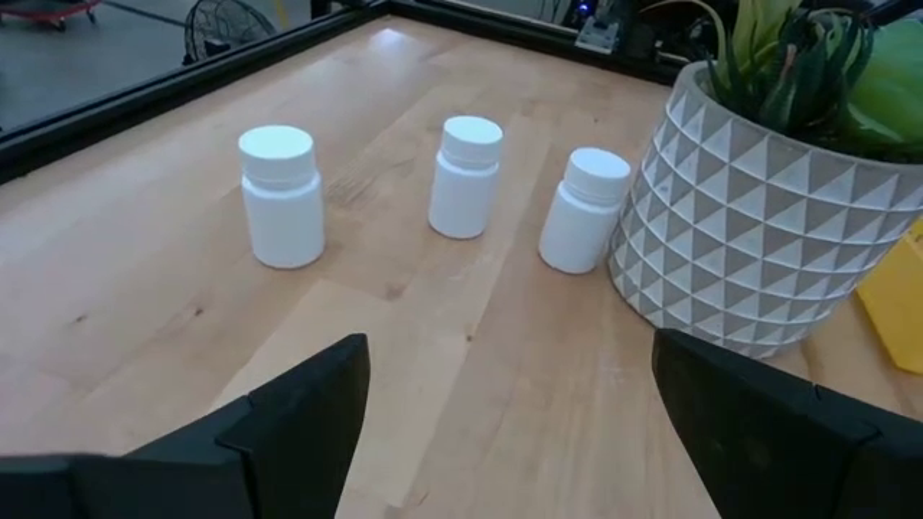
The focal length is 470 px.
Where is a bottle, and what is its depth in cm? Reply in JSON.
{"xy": [280, 179], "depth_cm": 23.0}
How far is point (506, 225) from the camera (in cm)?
33.2
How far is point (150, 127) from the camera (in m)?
0.354
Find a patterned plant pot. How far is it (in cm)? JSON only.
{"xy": [765, 216], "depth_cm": 20.9}
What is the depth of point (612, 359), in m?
0.253
